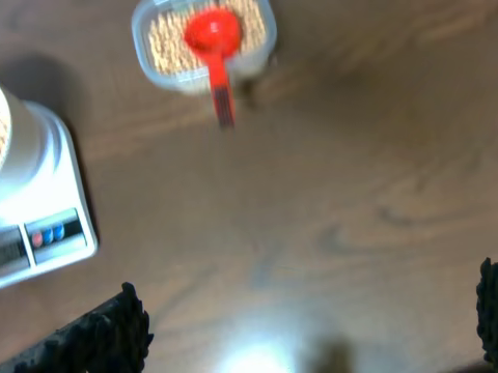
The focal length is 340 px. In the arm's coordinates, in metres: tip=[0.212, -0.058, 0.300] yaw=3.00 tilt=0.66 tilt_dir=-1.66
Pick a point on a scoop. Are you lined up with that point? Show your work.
Scoop: at (213, 32)
Where the gripper would land, going straight down: (310, 274)
Gap right in the picture ≈ -0.114 m
Gap up in the picture ≈ 0.280 m
Picture right, in the arm's axes = (cos(yaw), sin(yaw)) = (cos(3.00), sin(3.00)) = (-0.990, 0.141)
Picture up, in the arm's axes = (-sin(yaw), cos(yaw)) = (-0.141, -0.990)
Move = gap right · picture right + gap up · picture up = -0.114 · (-0.990, 0.141) + 0.280 · (-0.141, -0.990) = (0.073, -0.293) m
Target = tip + move = (0.212, -0.058) + (0.073, -0.293) = (0.285, -0.351) m
Distance to move = √(0.073² + (-0.293)²) = 0.302 m
Lined up (within 0.02 m)? 0.302 ≥ 0.02, so no
